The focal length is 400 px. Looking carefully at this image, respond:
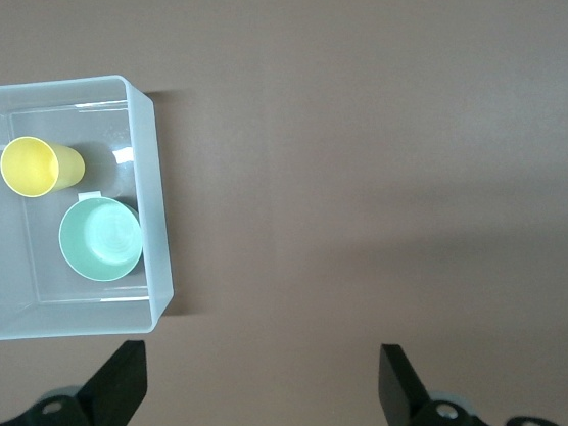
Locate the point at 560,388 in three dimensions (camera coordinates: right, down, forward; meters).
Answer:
(0.418, 0.266, 0.587)

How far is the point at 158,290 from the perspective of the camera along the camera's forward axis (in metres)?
0.533

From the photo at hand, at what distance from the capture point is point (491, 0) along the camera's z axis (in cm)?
53.2

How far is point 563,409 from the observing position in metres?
0.591

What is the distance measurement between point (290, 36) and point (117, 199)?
34.5cm

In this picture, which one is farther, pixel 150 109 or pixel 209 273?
pixel 209 273

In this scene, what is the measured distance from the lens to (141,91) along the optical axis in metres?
0.572

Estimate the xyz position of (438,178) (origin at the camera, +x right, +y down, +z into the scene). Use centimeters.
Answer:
(22.1, -5.0, 56.2)

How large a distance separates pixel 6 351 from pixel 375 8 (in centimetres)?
76.3

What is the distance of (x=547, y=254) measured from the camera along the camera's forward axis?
1.855 feet

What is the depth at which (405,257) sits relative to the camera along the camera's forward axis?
0.577 m

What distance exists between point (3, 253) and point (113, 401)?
564mm

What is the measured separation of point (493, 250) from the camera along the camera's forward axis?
56.9cm

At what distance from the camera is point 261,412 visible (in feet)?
2.028

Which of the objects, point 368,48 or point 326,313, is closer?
point 368,48

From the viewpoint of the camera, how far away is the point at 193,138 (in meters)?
0.575

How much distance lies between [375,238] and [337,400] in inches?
10.30

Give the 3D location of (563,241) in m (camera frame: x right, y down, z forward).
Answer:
(0.404, 0.041, 0.562)

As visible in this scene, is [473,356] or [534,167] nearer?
[534,167]

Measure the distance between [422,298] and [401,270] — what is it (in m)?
0.054

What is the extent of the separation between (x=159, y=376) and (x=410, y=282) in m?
0.414
